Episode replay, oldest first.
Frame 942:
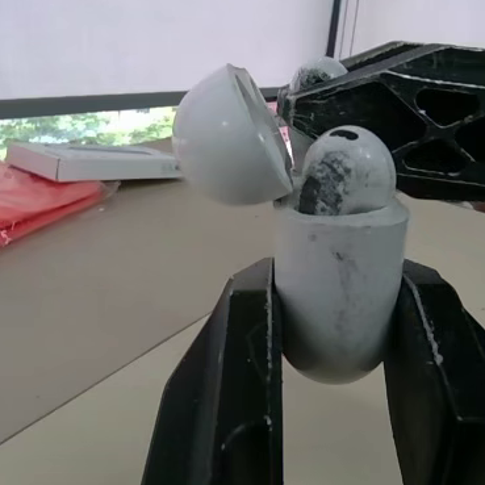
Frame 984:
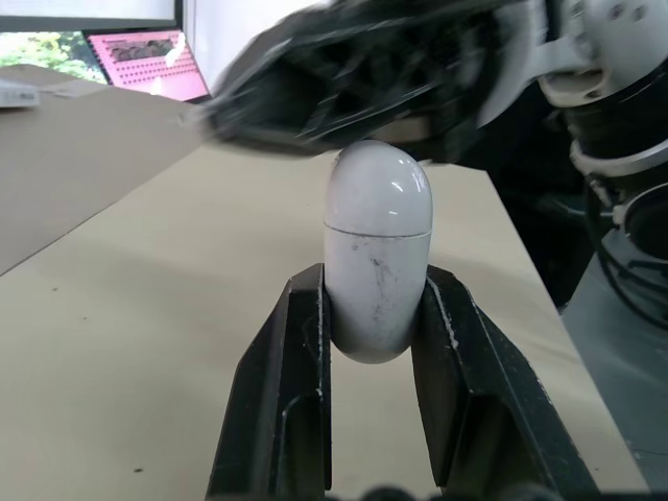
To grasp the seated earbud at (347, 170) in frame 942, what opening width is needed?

about 1.3 centimeters

